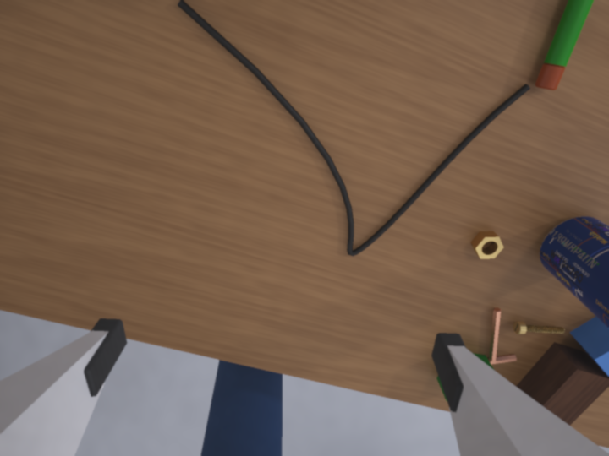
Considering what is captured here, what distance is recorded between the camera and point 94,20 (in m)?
0.24

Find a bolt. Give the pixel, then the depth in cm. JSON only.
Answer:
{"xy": [524, 328], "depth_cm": 35.3}

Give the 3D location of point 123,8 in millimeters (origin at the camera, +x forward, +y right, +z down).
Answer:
(239, -106, -130)

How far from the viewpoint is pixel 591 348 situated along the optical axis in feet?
1.14

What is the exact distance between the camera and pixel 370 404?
1395 mm

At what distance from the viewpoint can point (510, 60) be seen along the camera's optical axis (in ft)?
0.86

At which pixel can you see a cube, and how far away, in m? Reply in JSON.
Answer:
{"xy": [595, 341], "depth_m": 0.350}

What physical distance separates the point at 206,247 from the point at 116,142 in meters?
0.10

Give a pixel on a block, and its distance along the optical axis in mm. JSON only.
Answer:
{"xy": [565, 382], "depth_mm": 353}

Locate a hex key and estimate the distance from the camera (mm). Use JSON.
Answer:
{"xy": [494, 341], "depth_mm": 364}

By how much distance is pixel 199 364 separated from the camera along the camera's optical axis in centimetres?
127.8

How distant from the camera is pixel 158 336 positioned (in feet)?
1.16

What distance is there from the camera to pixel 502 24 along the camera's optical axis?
0.825 feet

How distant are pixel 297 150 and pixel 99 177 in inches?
5.54

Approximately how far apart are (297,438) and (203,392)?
398 mm

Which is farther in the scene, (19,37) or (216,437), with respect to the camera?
(216,437)

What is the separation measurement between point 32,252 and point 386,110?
28.4 centimetres

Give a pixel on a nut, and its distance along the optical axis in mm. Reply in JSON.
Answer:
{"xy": [489, 250], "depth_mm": 321}

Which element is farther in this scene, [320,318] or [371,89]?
[320,318]

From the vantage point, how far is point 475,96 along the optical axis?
10.66 inches

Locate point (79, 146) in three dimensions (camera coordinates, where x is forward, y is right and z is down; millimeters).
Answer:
(275, -153, -55)

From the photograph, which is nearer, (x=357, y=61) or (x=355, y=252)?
(x=357, y=61)
